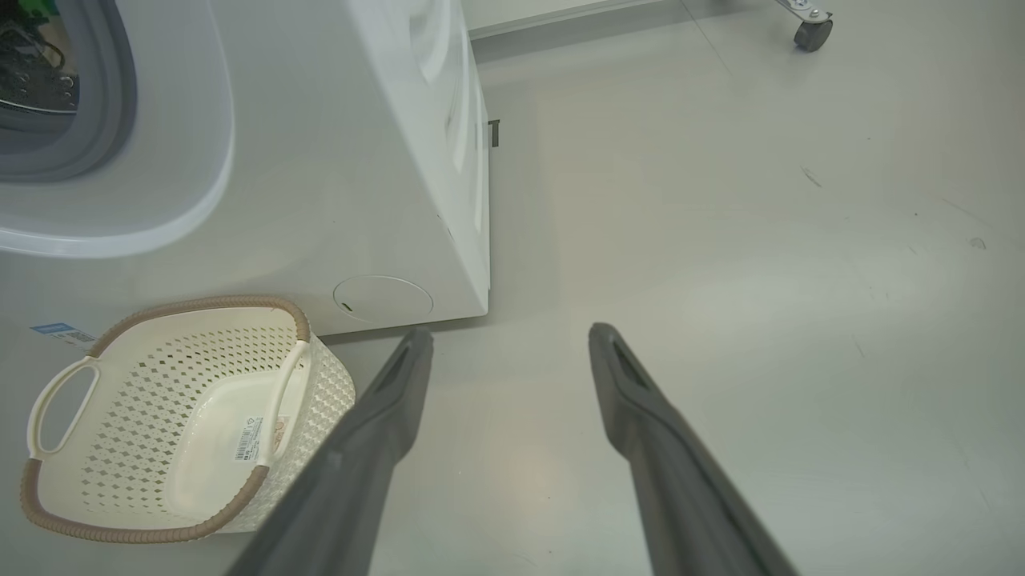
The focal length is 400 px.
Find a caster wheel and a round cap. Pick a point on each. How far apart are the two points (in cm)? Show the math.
Caster wheel: pixel (809, 31), depth ~ 66.8 cm
Round cap: pixel (383, 298), depth ~ 44.8 cm
Gap across the image ~ 81.0 cm
Depth gap = 66.8 - 44.8 = 22.0 cm
Distance = sqrt(gap across the image**2 + depth gap**2) = sqrt(81.0**2 + 22.0**2) = 83.9 cm
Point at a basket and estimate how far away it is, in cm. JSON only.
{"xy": [199, 304], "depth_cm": 42.0}
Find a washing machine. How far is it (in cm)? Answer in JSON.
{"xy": [385, 160], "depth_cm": 28.7}
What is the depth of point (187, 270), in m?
0.383
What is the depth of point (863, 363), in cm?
40.3
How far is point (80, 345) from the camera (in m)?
0.501
